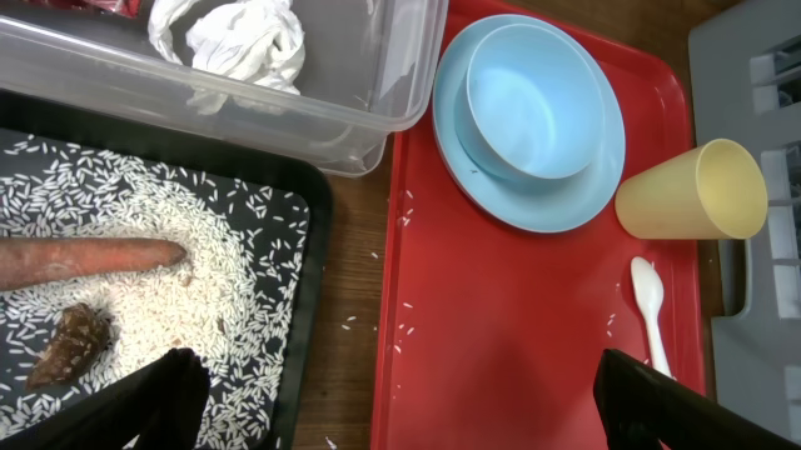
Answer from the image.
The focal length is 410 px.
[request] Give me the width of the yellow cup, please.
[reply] roughly 2.7 in
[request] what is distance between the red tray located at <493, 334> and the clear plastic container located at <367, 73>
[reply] roughly 8.7 in
